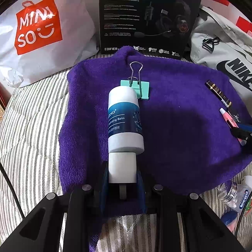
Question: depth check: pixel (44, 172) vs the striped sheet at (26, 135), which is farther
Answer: the striped sheet at (26, 135)

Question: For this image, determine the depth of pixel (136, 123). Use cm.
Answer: approximately 12 cm

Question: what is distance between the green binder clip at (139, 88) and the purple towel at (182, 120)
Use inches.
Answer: approximately 3 in

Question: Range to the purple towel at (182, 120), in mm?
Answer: approximately 161 mm

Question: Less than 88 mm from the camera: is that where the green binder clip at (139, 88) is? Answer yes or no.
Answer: no

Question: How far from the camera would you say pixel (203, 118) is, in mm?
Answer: approximately 167 mm

